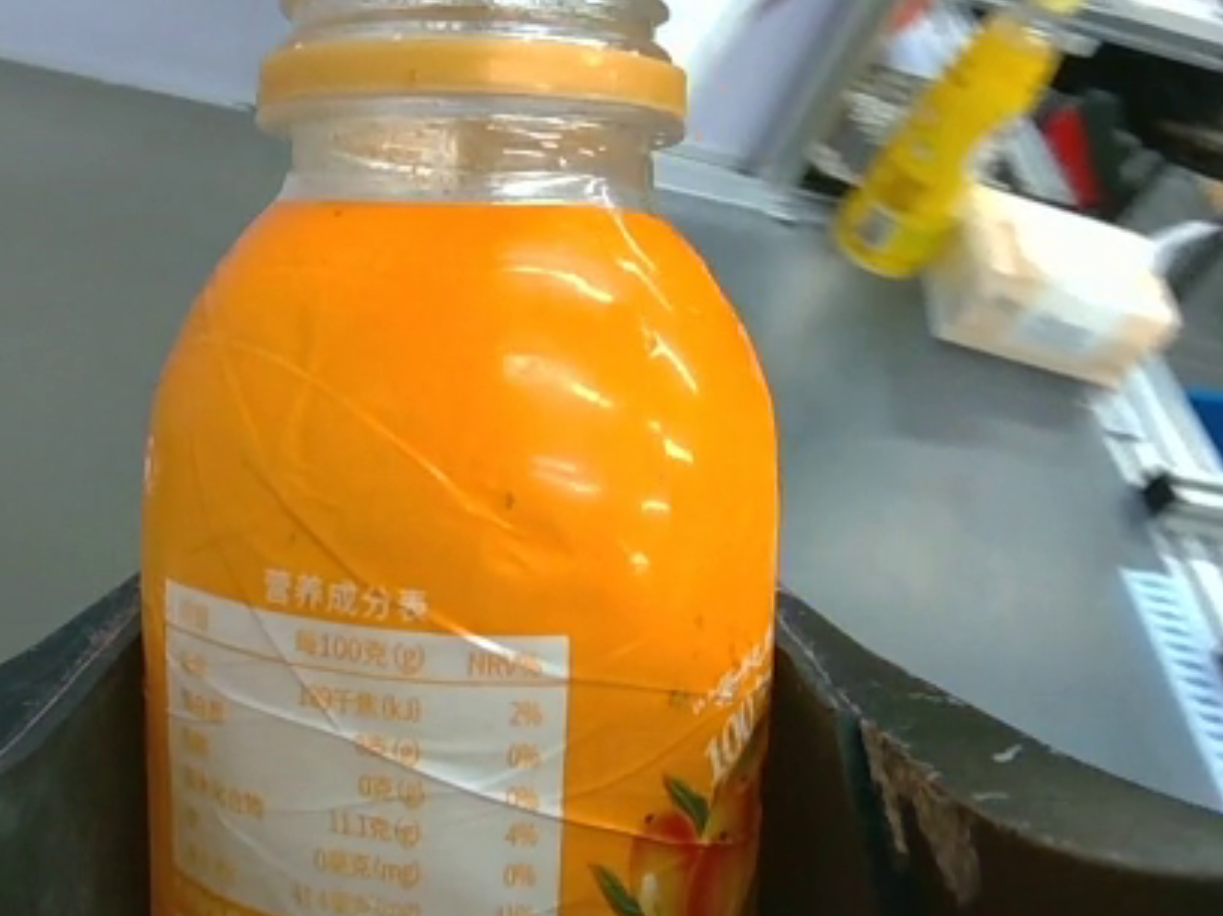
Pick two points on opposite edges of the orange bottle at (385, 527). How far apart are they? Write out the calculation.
Physical span: about 5.5 cm
Endpoints: (146, 527), (775, 527)
Span in the image = 775 - 146 = 629 px
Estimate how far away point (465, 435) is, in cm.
9.0
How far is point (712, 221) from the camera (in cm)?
82.6
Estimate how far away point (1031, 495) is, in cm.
73.0
